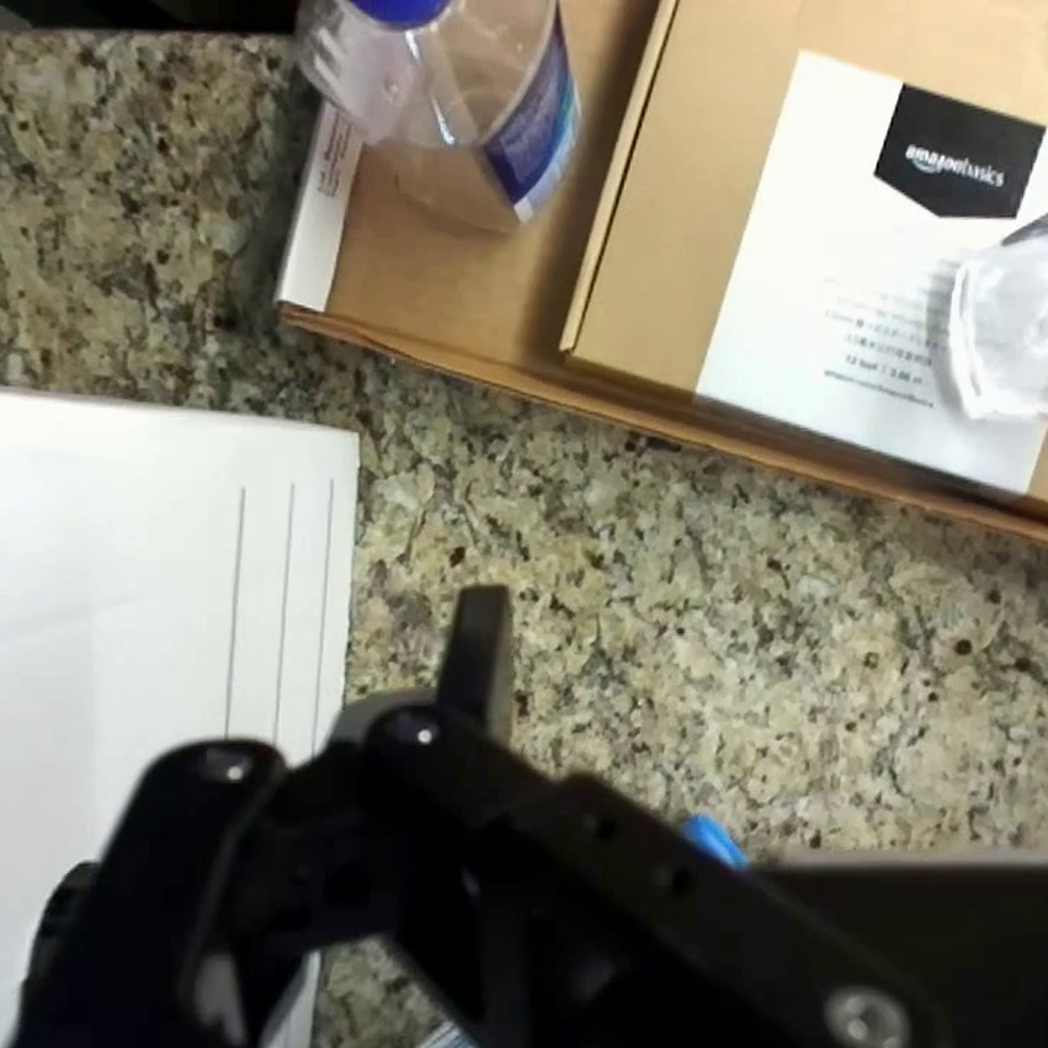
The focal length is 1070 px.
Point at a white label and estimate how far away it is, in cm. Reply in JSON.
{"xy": [910, 172], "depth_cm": 38.5}
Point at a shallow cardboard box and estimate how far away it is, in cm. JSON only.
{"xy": [82, 550], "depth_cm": 22.9}
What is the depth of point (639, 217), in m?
0.39
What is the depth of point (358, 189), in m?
0.42
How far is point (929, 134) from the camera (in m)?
0.38
